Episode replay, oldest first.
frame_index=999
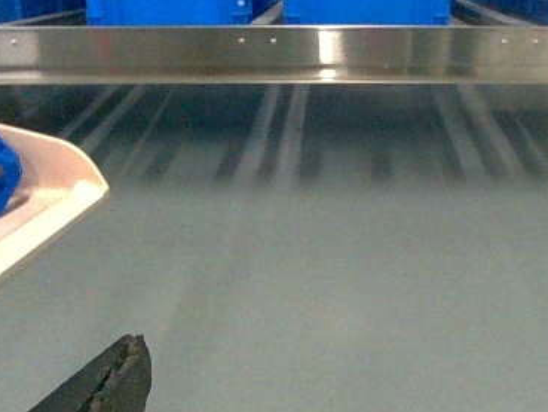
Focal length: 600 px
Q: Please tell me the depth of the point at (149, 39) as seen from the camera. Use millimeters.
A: About 1082 millimeters from the camera.
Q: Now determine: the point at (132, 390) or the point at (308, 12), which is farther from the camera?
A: I think the point at (308, 12).
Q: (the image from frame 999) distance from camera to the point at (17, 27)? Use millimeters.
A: Looks like 1097 millimeters.
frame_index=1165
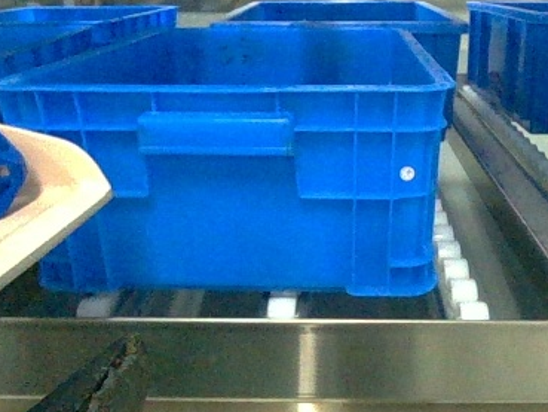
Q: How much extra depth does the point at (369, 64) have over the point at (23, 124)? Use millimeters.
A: About 369 millimeters.
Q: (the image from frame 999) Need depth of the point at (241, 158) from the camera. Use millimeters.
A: 1445 millimeters or so.
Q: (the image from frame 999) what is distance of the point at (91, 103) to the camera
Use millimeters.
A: About 1826 millimeters.
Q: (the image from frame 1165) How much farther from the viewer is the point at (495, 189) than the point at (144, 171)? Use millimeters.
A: 208 millimeters farther.
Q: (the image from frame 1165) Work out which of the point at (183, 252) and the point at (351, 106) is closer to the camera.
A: The point at (351, 106), I think.
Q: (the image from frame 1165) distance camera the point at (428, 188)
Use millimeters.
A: The depth is 417 millimeters.
